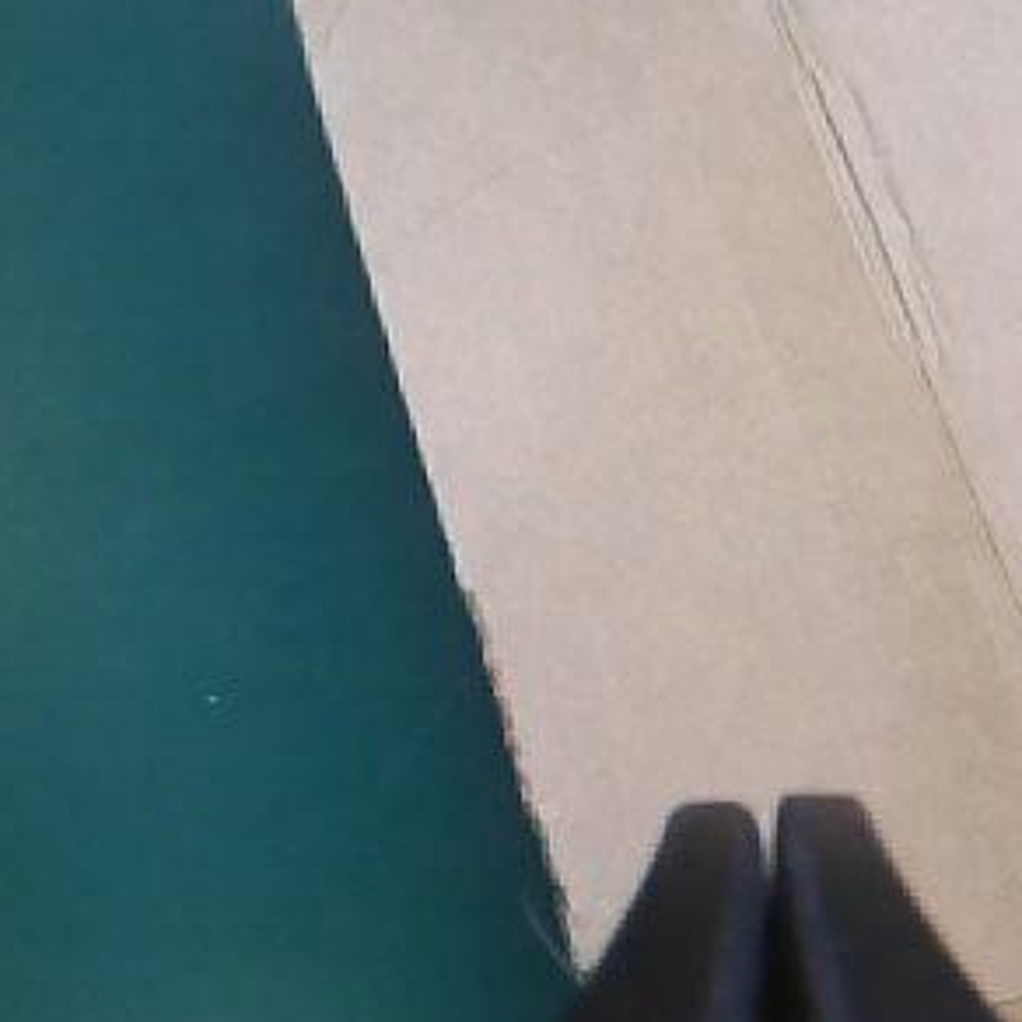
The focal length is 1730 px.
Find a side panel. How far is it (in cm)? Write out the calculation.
Position in the image: (701, 421)
Edge pixels: (413, 422), (872, 281)
Span in the image = √((872 - 413)² + (422 - 281)²) = 480 px
Physical span ≈ 9.1 cm
Depth = focal length × physical span / span in the image = 1730 × 9.1 / 480 = 32.8 cm
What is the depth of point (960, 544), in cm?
31.3
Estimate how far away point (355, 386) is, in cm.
33.1
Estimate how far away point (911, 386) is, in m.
0.323
